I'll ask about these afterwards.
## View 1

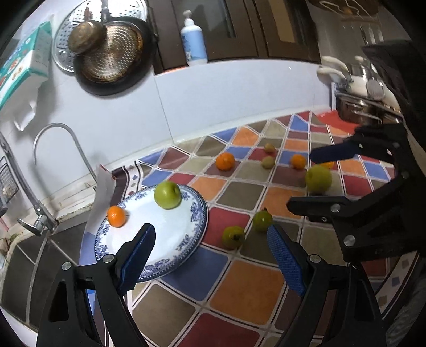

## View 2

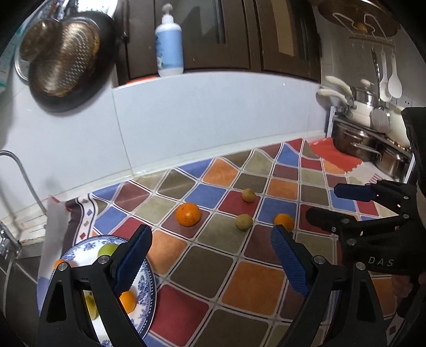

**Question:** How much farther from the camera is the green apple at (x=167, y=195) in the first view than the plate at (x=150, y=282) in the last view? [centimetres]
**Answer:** 9.5 cm

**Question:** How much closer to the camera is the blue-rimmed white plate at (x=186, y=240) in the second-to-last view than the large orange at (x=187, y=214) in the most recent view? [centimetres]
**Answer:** 4.3 cm

